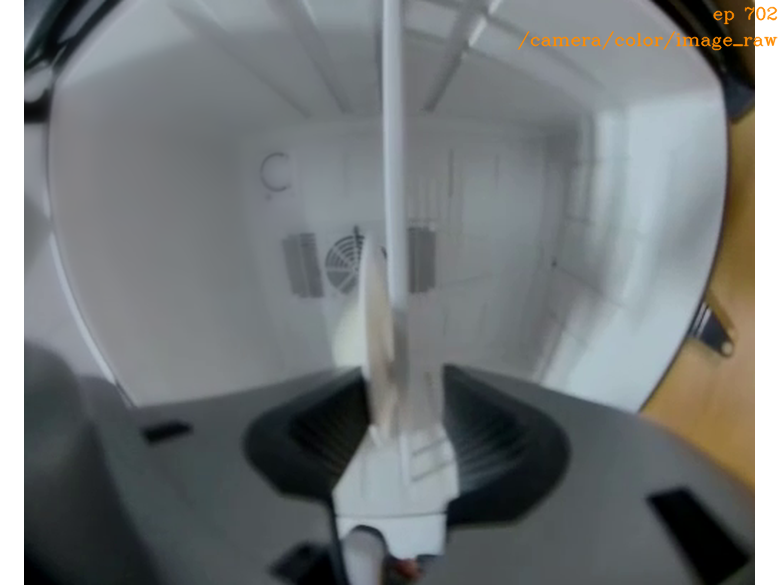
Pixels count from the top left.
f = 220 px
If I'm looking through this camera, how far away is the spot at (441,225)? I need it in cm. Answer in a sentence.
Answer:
The distance from the camera to the spot at (441,225) is 23.8cm.
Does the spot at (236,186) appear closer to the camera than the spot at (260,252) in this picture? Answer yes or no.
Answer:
Yes
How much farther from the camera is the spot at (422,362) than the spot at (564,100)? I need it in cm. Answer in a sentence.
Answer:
The spot at (422,362) sits deeper in the scene than the spot at (564,100), by 22.1cm.
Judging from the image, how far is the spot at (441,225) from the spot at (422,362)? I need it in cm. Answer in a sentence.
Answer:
The spot at (441,225) and the spot at (422,362) sit about 20.5cm from each other.
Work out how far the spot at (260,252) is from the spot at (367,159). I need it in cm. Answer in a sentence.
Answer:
The distance from the spot at (260,252) to the spot at (367,159) is 18.0cm.
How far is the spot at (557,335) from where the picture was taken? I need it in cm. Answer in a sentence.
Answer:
The spot at (557,335) sits 22.9cm from the camera.
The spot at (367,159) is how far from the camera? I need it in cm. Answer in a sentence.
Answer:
The estimated depth of the spot at (367,159) from the camera is 20.9cm.
